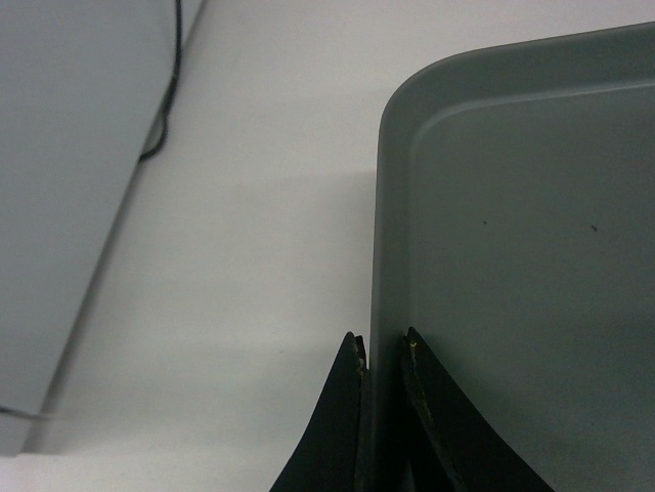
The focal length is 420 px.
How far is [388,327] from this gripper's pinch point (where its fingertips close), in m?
0.007

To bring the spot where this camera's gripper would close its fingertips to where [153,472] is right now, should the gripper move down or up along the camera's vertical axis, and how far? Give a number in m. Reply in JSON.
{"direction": "down", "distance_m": 0.064}

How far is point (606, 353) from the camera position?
95 mm

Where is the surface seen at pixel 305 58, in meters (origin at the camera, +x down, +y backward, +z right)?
(-0.135, -0.285, -0.019)

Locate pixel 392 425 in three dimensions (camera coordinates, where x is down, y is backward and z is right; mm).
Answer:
(40, -95, 14)

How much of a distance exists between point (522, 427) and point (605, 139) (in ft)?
0.30

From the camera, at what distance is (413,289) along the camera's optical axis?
0.12 meters

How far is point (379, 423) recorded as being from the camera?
8.5 centimetres

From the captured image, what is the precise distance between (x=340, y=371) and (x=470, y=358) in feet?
0.12

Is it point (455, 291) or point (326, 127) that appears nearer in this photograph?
point (455, 291)

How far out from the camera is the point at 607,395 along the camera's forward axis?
9.1cm

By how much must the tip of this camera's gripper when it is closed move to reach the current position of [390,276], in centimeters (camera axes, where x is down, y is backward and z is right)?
(-1.7, -1.1, 0.7)

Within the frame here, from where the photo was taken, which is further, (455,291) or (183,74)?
(183,74)

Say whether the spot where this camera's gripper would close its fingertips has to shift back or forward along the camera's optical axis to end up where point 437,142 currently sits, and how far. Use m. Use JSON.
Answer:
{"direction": "forward", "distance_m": 0.039}

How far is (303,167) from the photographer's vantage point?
0.24 meters

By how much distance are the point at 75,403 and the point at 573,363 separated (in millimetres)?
201

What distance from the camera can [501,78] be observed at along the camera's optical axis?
5.38 inches

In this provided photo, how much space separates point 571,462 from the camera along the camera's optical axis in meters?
0.09

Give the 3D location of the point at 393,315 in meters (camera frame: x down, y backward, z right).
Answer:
(0.016, -0.105, 0.015)

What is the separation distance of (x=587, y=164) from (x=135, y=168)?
226 mm

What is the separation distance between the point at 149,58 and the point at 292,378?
204 mm

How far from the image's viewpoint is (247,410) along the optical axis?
16.8 cm

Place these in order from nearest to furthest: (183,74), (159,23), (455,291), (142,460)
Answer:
(455,291) → (142,460) → (159,23) → (183,74)

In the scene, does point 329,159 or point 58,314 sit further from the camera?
point 329,159

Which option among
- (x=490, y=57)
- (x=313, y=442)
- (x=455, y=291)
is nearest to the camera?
(x=313, y=442)

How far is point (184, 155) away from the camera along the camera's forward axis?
0.882ft

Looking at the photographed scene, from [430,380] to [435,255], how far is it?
4.8 centimetres
